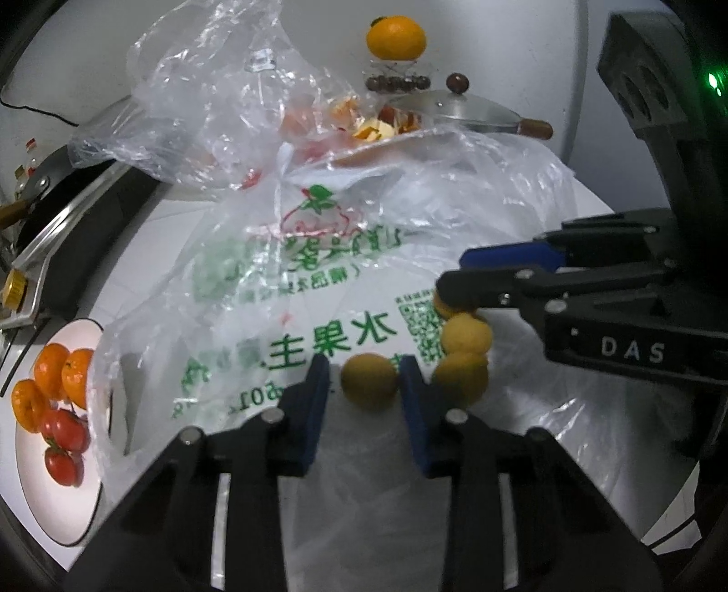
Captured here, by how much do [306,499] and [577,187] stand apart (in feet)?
1.384

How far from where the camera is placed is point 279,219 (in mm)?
182

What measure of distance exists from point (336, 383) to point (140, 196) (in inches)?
16.18

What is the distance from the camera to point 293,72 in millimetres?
221

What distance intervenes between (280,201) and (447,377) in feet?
0.502

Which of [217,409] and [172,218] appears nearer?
[217,409]

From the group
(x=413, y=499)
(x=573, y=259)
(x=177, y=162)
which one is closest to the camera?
(x=413, y=499)

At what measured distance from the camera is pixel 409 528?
8.4 cm

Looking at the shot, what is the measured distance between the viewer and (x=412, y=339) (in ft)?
0.491

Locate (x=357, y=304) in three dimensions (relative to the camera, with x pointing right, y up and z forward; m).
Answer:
(-0.003, -0.007, 0.168)

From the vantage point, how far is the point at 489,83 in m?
0.454

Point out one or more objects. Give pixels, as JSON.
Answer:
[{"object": "white plate", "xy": [54, 510]}, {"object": "clear plastic bag", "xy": [318, 273]}]

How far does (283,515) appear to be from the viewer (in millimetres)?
90

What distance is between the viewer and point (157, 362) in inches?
5.21

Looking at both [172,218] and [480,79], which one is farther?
[480,79]

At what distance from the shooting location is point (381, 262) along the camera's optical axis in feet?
0.621

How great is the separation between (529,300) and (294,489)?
0.122 meters

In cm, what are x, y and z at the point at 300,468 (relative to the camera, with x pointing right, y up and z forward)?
(-1.7, -4.8, 6.4)
